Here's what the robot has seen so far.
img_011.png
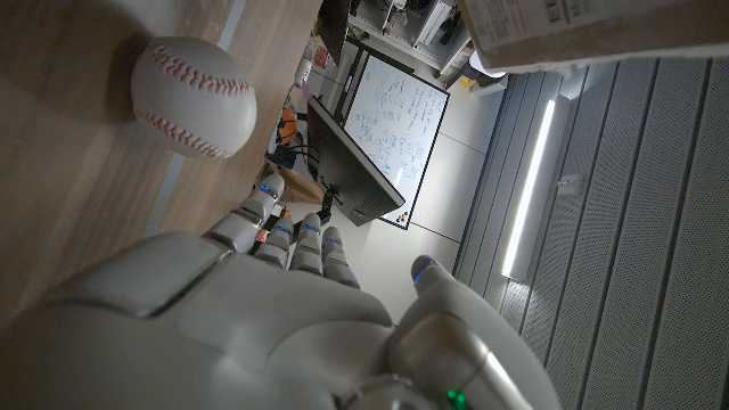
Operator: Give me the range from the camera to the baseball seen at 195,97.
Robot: 0.14 metres.
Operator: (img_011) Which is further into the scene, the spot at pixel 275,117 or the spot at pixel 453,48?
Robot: The spot at pixel 453,48.
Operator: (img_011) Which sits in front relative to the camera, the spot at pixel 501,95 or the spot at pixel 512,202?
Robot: The spot at pixel 512,202.
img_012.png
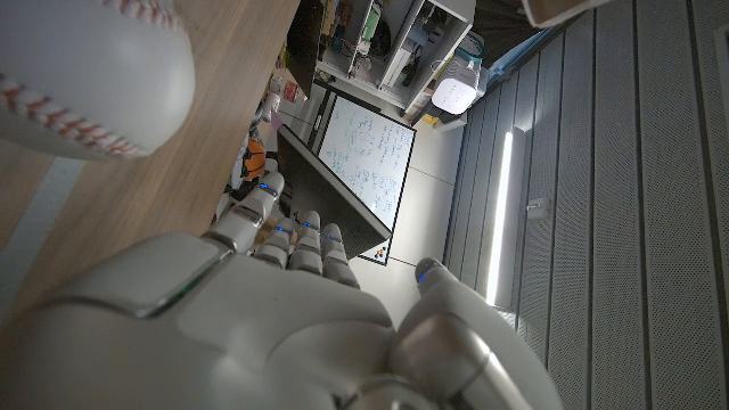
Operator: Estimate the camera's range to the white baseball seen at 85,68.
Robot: 0.07 metres.
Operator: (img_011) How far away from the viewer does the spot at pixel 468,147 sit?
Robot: 2.47 metres.
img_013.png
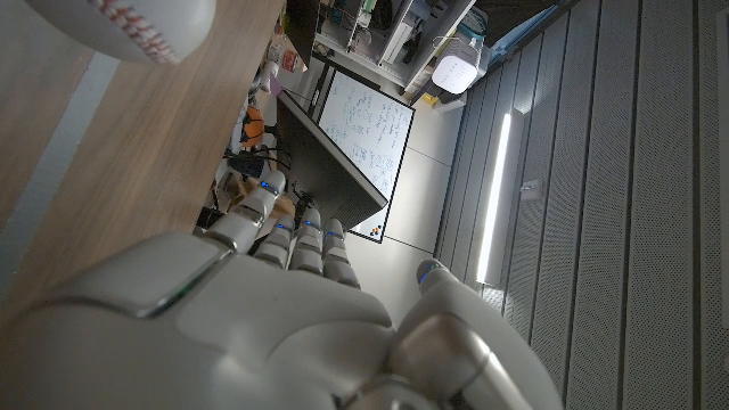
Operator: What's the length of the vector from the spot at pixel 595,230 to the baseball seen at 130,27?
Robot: 1.72 metres.
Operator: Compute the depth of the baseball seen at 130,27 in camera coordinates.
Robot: 0.09 metres.
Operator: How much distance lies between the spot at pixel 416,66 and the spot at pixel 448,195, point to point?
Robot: 1.13 metres.
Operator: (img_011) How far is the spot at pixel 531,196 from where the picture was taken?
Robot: 1.69 metres.
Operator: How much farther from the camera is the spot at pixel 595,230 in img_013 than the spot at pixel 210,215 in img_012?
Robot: 0.89 metres.
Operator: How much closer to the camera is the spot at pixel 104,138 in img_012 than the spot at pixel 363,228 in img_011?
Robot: 2.21 metres.
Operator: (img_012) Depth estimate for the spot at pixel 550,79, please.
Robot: 1.82 metres.
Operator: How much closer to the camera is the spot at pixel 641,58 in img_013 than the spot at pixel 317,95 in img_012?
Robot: 0.91 metres.
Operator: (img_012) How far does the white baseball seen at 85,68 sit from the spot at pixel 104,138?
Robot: 0.02 metres.
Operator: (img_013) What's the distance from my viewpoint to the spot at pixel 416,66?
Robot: 2.22 metres.
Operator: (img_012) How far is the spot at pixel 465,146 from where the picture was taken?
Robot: 2.60 metres.
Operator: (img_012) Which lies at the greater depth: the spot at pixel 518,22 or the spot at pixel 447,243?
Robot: The spot at pixel 447,243.
